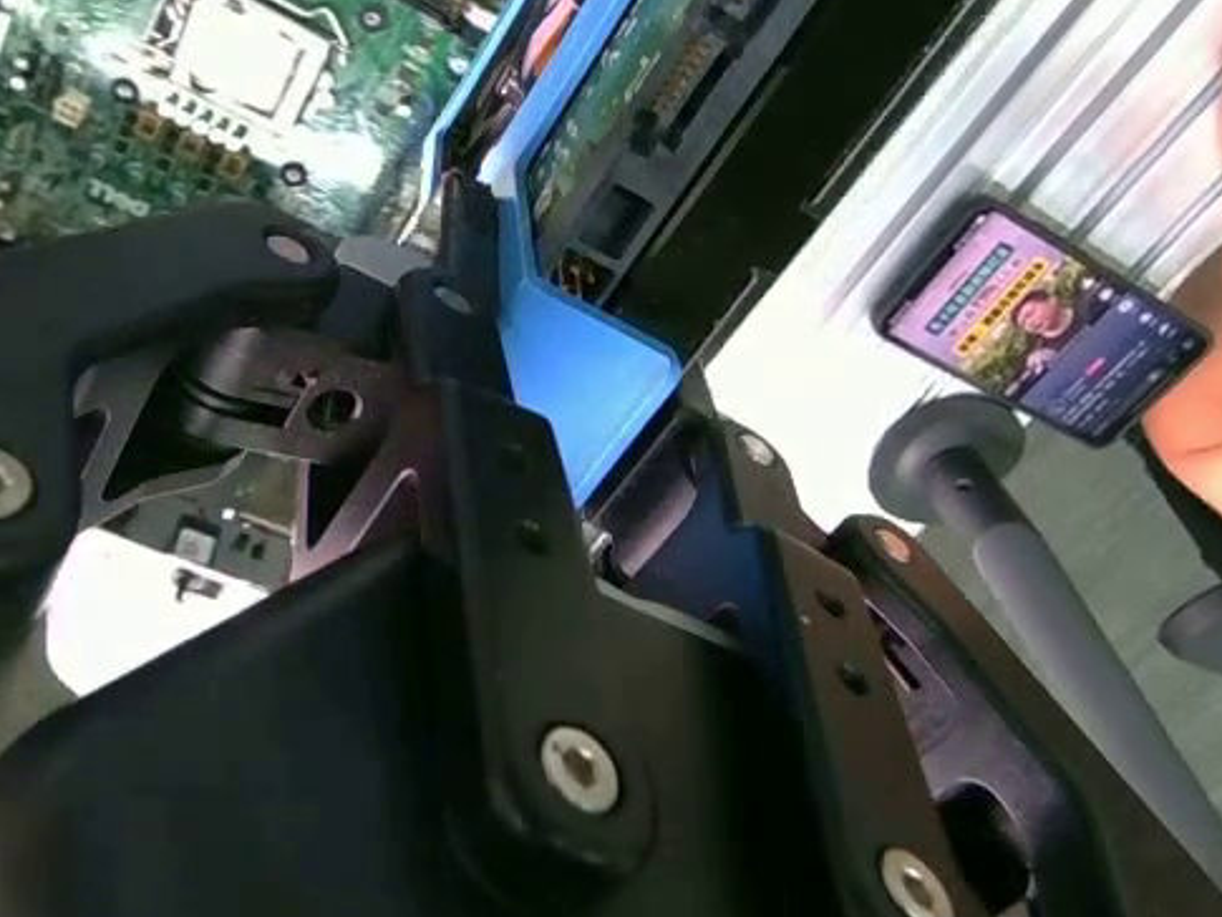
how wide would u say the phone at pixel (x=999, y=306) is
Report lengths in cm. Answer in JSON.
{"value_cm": 8.0}
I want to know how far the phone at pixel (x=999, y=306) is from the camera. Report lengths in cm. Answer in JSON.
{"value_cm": 47.0}
